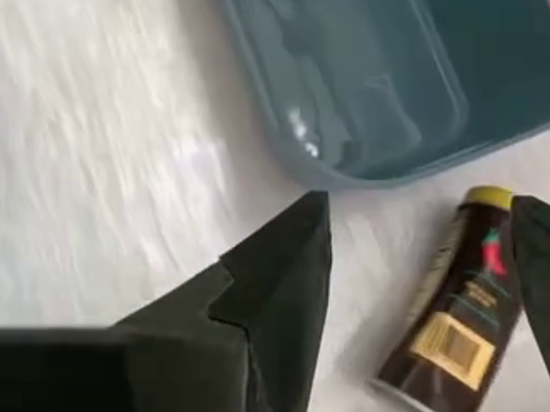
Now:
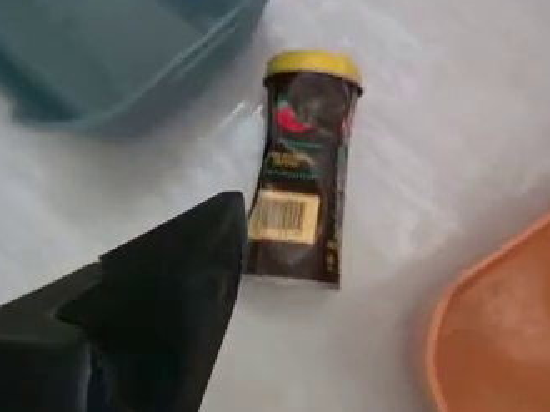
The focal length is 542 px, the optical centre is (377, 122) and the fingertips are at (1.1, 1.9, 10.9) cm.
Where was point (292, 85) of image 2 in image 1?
[503, 225]
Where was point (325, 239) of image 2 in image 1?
[482, 390]
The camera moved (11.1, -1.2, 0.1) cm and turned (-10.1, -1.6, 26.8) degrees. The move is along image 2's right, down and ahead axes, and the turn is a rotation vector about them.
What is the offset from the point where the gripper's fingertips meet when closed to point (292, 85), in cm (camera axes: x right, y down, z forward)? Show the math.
Same point in image 1: (503, 225)
Lens distortion: small
Corrected for the turn = (503, 225) rotated by (10.1, 1.6, -26.8) degrees = (529, 61)
Disparity in x = 529 - 292 = 237 px
Pixels from centre = 529 - 377 = 152 px
Depth = (focal length × move right - pixels from centre × move ahead) / disparity = (542 × 11.1 - 152 × 0.1) / 237 = (6016.2 - 15.2) / 237 = 6001 / 237 = 25.3 cm
Right of the camera = (x - centre x) × depth / focal length = (292 - 377) × 25.3 / 542 = -4.0 cm
Down from the camera = (y - centre y) × depth / focal length = (85 - 122) × 25.3 / 542 = -1.7 cm
From the fingertips = (right, down, depth) - fingertips = (-4.0, -1.7, 25.3) - (1.1, 1.9, 10.9) = (-5.1, -3.6, 14.4) cm
Would the fingertips close on that exact spot? no
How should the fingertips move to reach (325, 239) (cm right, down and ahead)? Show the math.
Same point in image 1: (482, 390)
Lens distortion: small
Corrected for the turn = (482, 390) rotated by (10.1, 1.6, -26.8) degrees = (574, 211)
Disparity in x = 574 - 325 = 249 px
Pixels from centre = 574 - 377 = 197 px
Depth = (focal length × move right - pixels from centre × move ahead) / disparity = (542 × 11.1 - 197 × 0.1) / 249 = (6016.2 - 19.7) / 249 = 5996.5 / 249 = 24.1 cm
Right of the camera = (x - centre x) × depth / focal length = (325 - 377) × 24.1 / 542 = -2.3 cm
Down from the camera = (y - centre y) × depth / focal length = (239 - 122) × 24.1 / 542 = 5.2 cm
From the fingertips = (right, down, depth) - fingertips = (-2.3, 5.2, 24.1) - (1.1, 1.9, 10.9) = (-3.4, 3.3, 13.2) cm
Would the fingertips close on that exact spot? no
